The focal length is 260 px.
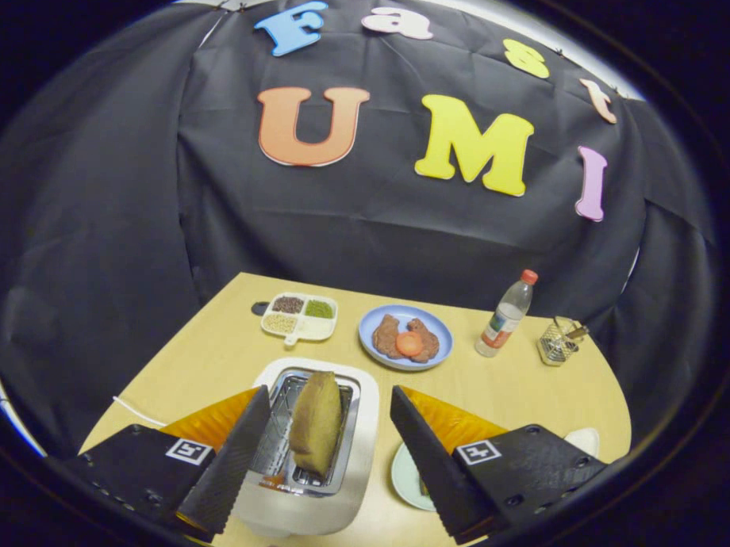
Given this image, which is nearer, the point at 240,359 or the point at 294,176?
the point at 240,359

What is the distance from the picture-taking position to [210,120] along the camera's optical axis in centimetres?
51.6

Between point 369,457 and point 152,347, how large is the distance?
0.794 m

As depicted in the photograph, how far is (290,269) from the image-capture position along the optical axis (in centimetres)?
77.9

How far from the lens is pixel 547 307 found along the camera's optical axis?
831 millimetres

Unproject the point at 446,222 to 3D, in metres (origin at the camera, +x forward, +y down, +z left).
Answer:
(0.730, -0.176, -0.247)

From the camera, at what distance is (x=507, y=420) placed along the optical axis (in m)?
0.336

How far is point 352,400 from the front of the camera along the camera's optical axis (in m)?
0.213

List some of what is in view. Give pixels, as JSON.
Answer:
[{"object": "bread slice", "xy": [316, 422]}]

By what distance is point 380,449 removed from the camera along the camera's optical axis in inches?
11.16

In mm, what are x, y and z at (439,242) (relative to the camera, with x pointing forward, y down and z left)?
(753, -106, -227)

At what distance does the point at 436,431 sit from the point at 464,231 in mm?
740

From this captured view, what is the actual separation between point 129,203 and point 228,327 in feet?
1.549

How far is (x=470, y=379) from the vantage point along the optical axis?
0.441 m

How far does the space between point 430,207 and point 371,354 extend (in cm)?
50.7

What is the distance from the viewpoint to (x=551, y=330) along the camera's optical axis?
1.681ft

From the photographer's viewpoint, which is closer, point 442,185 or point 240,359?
point 240,359

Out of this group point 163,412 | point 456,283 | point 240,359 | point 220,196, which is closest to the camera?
point 163,412
